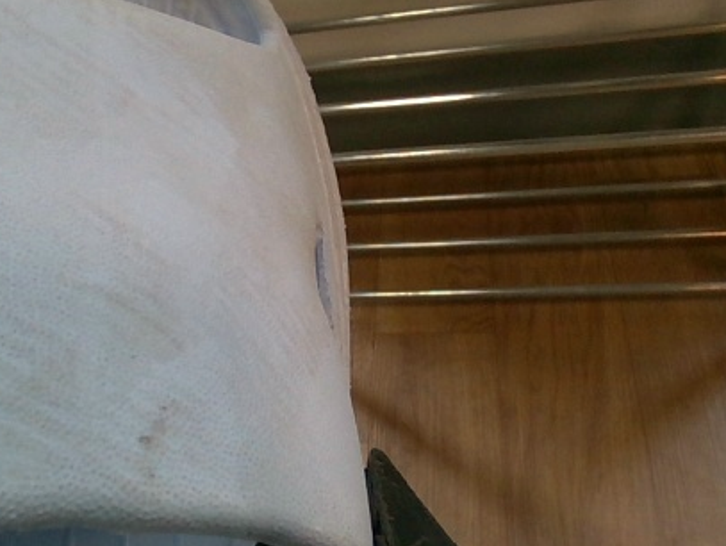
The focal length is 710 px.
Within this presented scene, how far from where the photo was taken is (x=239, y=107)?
9.0cm

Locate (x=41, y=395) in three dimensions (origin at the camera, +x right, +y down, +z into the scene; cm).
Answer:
(-2.7, 1.0, 5.7)

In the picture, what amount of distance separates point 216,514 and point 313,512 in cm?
1.2

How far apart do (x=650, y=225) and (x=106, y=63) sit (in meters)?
0.647

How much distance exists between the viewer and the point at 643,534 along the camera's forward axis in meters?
0.502

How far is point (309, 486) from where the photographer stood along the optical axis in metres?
0.071

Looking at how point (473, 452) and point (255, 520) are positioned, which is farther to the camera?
point (473, 452)

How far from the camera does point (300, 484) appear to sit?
0.070 metres

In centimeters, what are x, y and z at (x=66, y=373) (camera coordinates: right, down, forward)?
(-2.5, 0.9, 5.8)

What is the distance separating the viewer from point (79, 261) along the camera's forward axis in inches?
2.46

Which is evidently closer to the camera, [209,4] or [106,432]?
[106,432]

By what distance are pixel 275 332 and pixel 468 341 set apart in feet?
1.804

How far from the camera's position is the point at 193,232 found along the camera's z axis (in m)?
0.071

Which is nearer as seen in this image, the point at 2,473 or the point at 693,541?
the point at 2,473

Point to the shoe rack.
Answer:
[573, 191]

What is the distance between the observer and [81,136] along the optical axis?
0.070 meters

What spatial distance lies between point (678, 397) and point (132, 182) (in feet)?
1.861

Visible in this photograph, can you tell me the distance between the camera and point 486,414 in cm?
56.8
